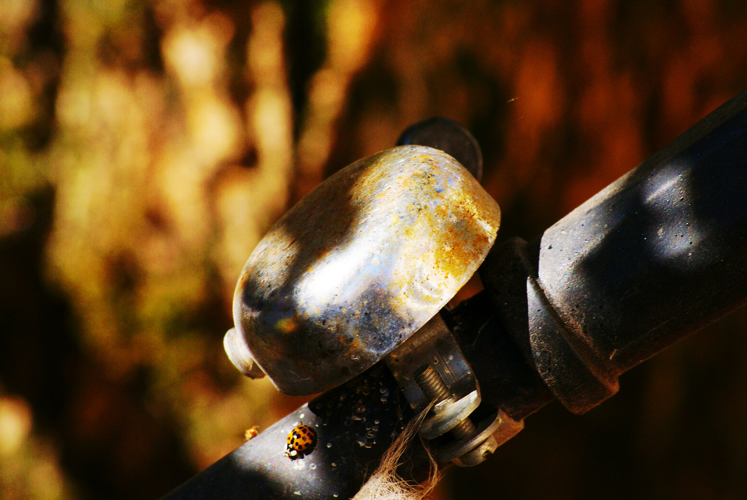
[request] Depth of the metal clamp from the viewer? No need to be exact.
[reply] 10 centimetres
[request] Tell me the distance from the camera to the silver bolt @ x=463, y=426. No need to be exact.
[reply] 11 centimetres
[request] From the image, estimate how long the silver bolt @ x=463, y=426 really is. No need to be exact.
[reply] 2 centimetres
